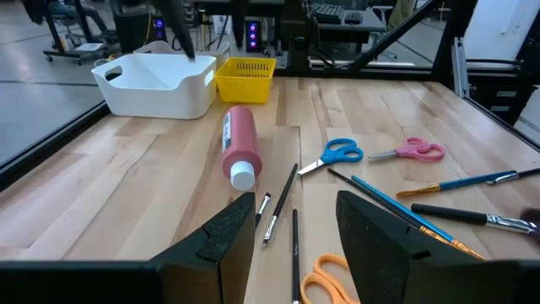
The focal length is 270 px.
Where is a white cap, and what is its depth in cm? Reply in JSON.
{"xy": [242, 172], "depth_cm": 30.5}
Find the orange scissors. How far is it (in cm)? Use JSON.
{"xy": [319, 277], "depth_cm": 23.3}
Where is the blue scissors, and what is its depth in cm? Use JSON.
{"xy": [338, 155], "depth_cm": 39.2}
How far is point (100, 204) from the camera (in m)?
0.312
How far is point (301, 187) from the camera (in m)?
0.342
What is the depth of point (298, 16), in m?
0.631
